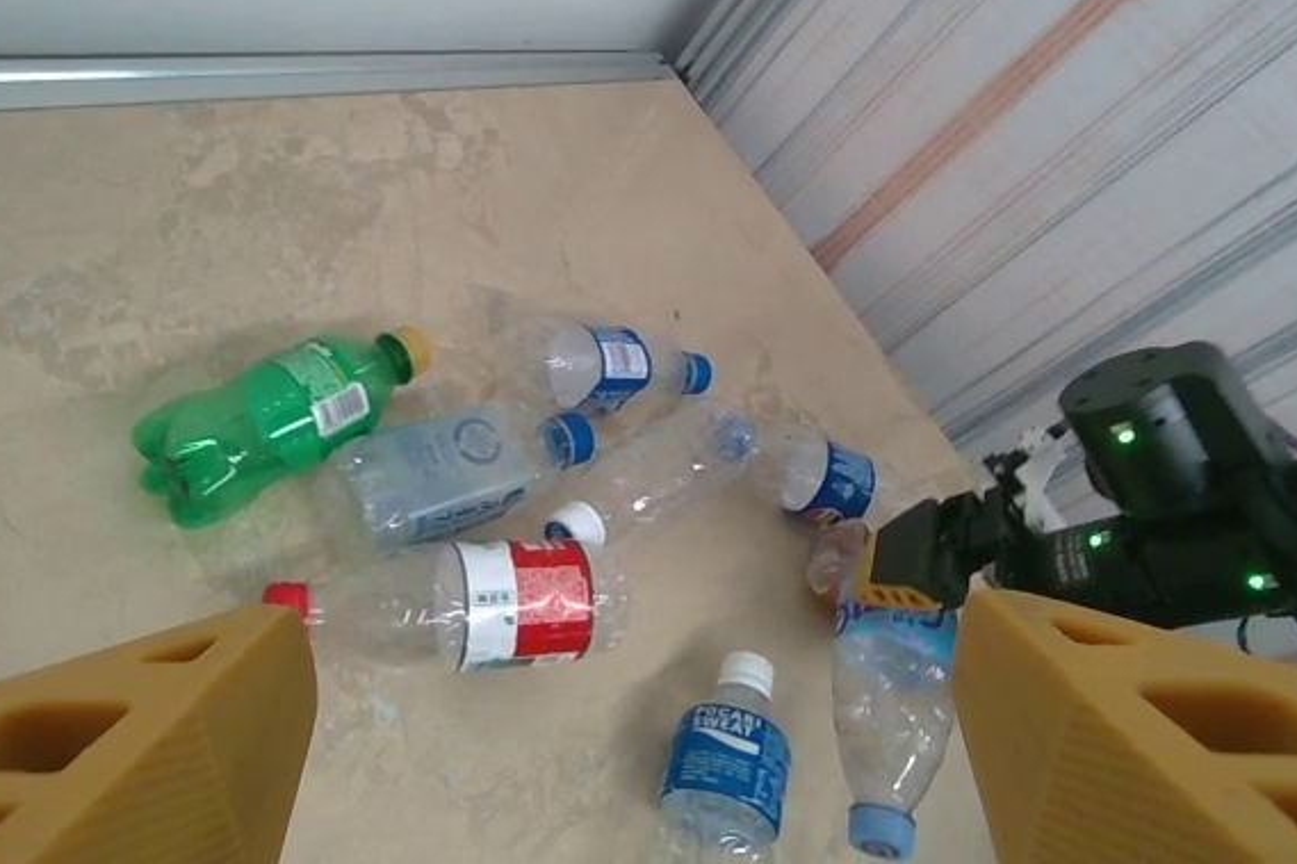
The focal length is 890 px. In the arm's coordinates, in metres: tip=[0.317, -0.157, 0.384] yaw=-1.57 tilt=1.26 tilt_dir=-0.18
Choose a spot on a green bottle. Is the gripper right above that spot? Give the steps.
Green bottle: pixel (274, 420)
Where the gripper would land: below the picture
Gap right in the picture ≈ -0.019 m
Gap up in the picture ≈ 0.212 m
Picture right, in the arm's axes = (cos(yaw), sin(yaw)) = (cos(-1.57), sin(-1.57)) = (0.001, -1.000)
Picture up, in the arm's axes = (-sin(yaw), cos(yaw)) = (1.000, 0.001)
Move = gap right * picture right + gap up * picture up = -0.019 * (0.001, -1.000) + 0.212 * (1.000, 0.001) = (0.212, 0.019) m
Target = tip + move = (0.317, -0.157) + (0.212, 0.019) = (0.529, -0.138) m
Distance to move = sqrt(0.212^2 + 0.019^2) = 0.213 m
Lined up (within 0.02 m)? 0.213 >= 0.02, so no
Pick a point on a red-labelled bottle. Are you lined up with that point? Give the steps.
Red-labelled bottle: pixel (493, 598)
Where the gripper would land: below the picture
Gap right in the picture ≈ 0.100 m
Gap up in the picture ≈ 0.150 m
Picture right, in the arm's axes = (cos(yaw), sin(yaw)) = (cos(-1.57), sin(-1.57)) = (0.001, -1.000)
Picture up, in the arm's axes = (-sin(yaw), cos(yaw)) = (1.000, 0.001)
Move = gap right * picture right + gap up * picture up = 0.100 * (0.001, -1.000) + 0.150 * (1.000, 0.001) = (0.150, -0.100) m
Target = tip + move = (0.317, -0.157) + (0.150, -0.100) = (0.467, -0.257) m
Distance to move = sqrt(0.150^2 + (-0.100)^2) = 0.180 m
Lined up (within 0.02 m)? 0.180 >= 0.02, so no
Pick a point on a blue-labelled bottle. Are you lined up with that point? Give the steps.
Blue-labelled bottle: pixel (723, 748)
Where the gripper would land: below the picture
Gap right in the picture ≈ 0.236 m
Gap up in the picture ≈ 0.106 m
Picture right, in the arm's axes = (cos(yaw), sin(yaw)) = (cos(-1.57), sin(-1.57)) = (0.001, -1.000)
Picture up, in the arm's axes = (-sin(yaw), cos(yaw)) = (1.000, 0.001)
Move = gap right * picture right + gap up * picture up = 0.236 * (0.001, -1.000) + 0.106 * (1.000, 0.001) = (0.106, -0.236) m
Target = tip + move = (0.317, -0.157) + (0.106, -0.236) = (0.423, -0.393) m
Distance to move = sqrt(0.106^2 + (-0.236)^2) = 0.259 m
Lined up (within 0.02 m)? 0.259 >= 0.02, so no
